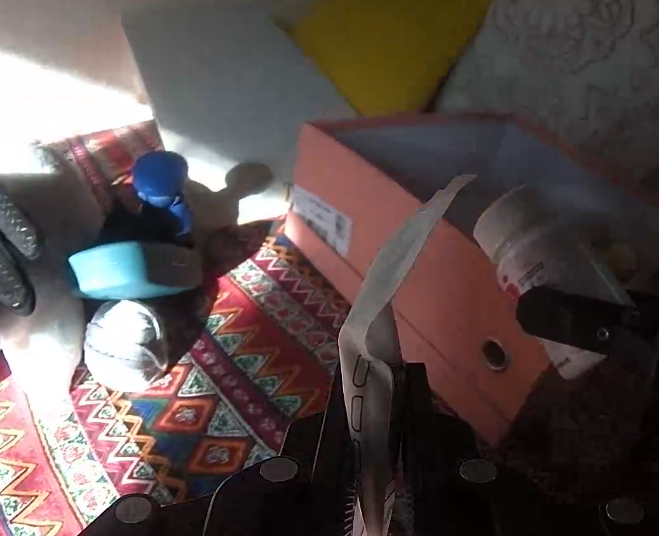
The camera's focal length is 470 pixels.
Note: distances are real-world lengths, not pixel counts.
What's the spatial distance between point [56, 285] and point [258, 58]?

571 millimeters

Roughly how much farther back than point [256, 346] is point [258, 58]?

340 millimeters

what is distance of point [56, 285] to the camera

259 millimeters

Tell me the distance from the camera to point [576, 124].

637 millimeters

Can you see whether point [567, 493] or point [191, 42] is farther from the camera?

point [191, 42]

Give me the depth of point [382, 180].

359 millimeters

